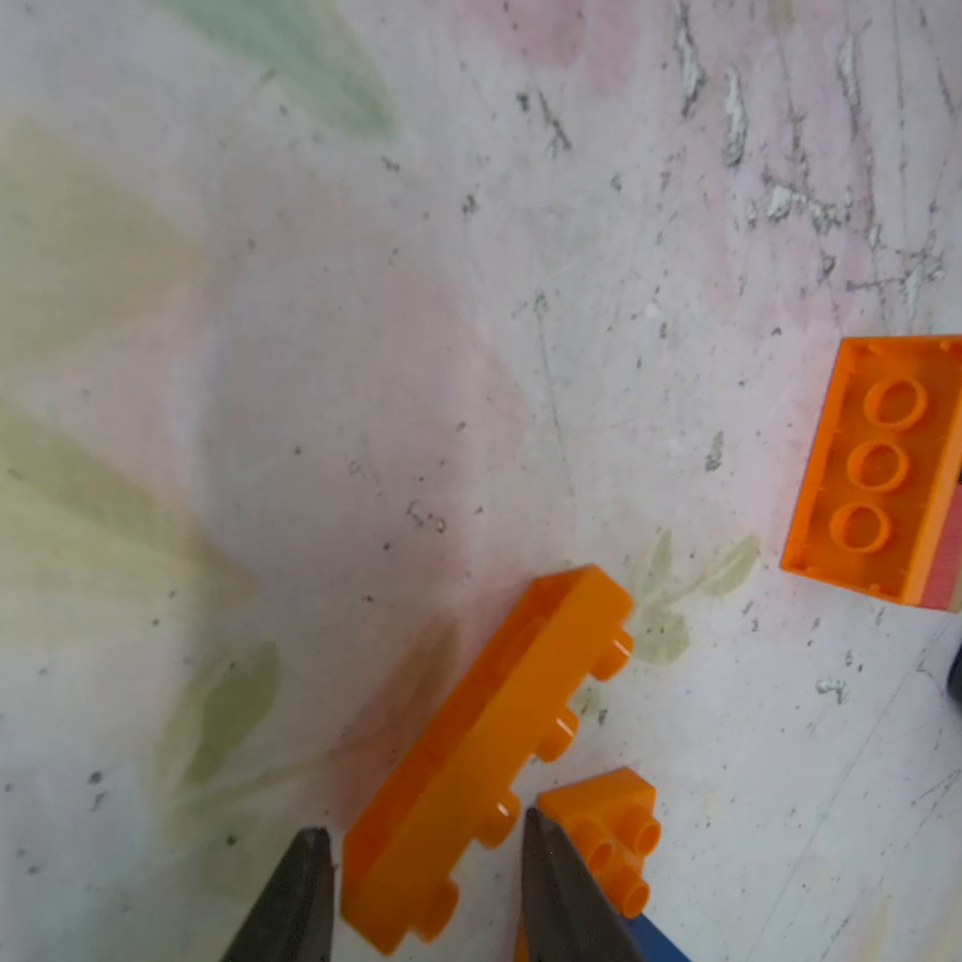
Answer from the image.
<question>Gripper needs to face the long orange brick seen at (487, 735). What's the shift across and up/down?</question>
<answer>1.0 cm to the right, 1.7 cm up.</answer>
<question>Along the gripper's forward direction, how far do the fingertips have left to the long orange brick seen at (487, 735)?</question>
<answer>0.8 cm.</answer>
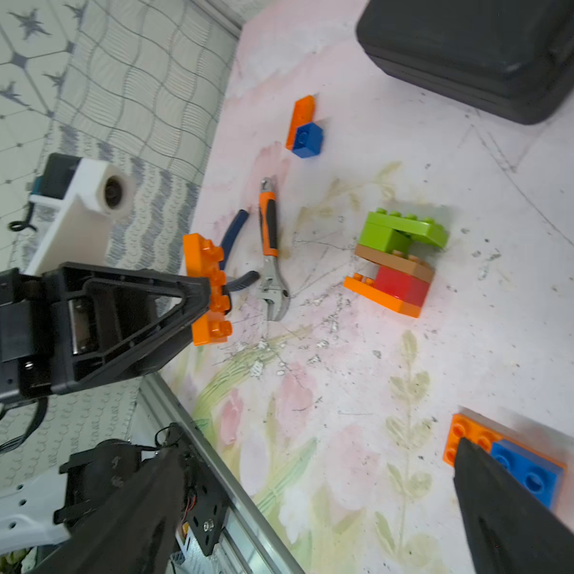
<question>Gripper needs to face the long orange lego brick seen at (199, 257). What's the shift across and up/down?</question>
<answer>7.1 cm to the left, 1.3 cm up.</answer>
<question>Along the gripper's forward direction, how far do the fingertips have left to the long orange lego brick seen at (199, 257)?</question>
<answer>11.7 cm.</answer>
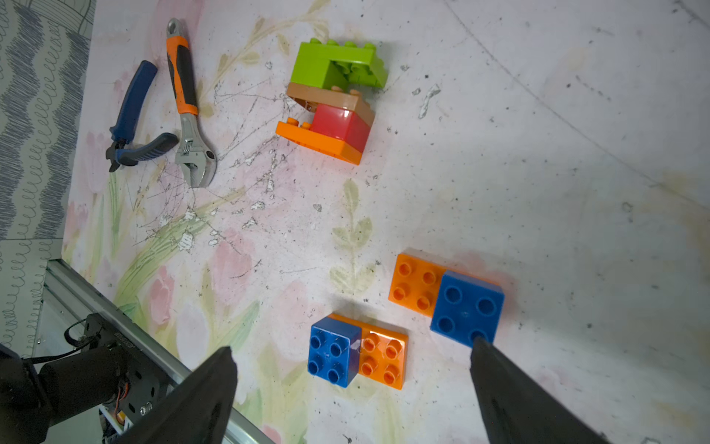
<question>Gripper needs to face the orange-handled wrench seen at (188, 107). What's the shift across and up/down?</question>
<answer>18.7 cm to the left, 6.6 cm up.</answer>
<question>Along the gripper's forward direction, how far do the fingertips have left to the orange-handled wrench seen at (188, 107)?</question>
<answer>23.7 cm.</answer>
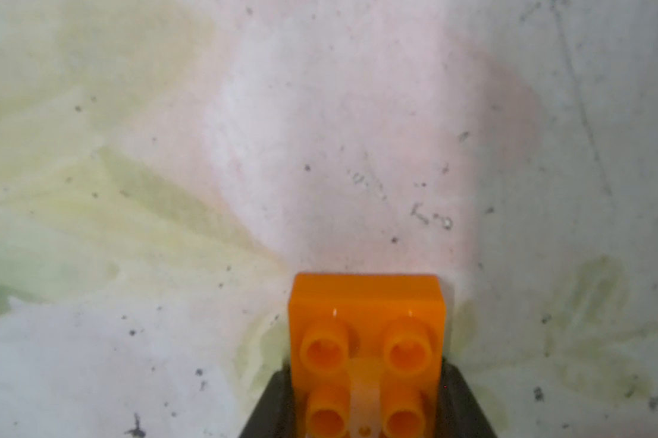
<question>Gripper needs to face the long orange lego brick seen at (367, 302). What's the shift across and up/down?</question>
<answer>0.1 cm to the right, 2.8 cm up.</answer>
